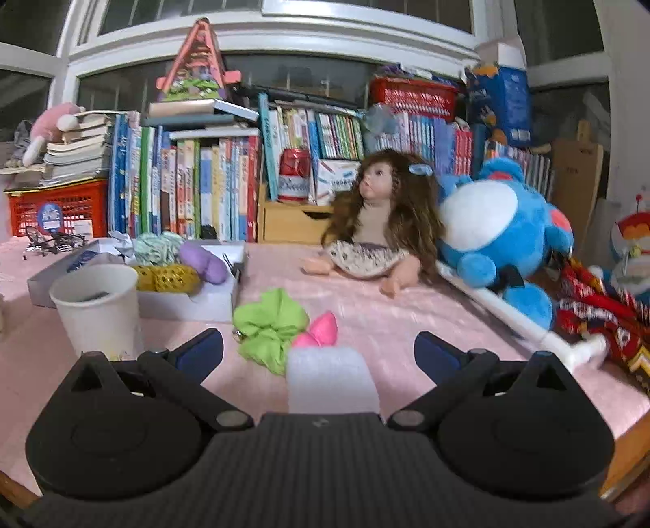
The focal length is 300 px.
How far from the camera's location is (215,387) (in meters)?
0.221

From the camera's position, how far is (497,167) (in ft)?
1.461

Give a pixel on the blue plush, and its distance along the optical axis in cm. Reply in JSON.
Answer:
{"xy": [504, 235], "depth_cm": 33.6}

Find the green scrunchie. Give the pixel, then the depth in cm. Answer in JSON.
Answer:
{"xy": [267, 325], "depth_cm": 25.3}

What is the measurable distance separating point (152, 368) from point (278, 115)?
0.657 meters

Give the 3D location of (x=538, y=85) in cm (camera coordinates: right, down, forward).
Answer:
(61.4, -49.5, 58.7)

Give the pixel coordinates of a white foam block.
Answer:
(331, 377)

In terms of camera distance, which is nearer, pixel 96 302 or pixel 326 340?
pixel 96 302

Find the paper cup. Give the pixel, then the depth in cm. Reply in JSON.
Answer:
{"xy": [97, 308], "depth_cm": 15.4}

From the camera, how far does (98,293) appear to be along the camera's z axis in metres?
0.201

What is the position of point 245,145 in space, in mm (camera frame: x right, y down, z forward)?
(-164, -247, 608)

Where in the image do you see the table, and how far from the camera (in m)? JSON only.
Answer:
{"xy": [365, 308], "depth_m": 0.379}

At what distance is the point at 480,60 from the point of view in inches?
26.01

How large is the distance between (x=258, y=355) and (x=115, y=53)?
1.009 m

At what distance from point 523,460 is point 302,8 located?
3.020ft

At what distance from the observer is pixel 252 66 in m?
0.736

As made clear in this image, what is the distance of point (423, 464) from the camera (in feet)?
0.137

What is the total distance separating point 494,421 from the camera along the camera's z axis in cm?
5.0

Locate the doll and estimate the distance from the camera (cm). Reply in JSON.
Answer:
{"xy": [377, 227], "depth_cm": 48.6}

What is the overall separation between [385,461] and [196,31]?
0.854m

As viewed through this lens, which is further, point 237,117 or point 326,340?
point 237,117

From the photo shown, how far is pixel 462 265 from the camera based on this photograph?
0.367 metres

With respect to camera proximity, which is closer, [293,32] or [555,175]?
[555,175]
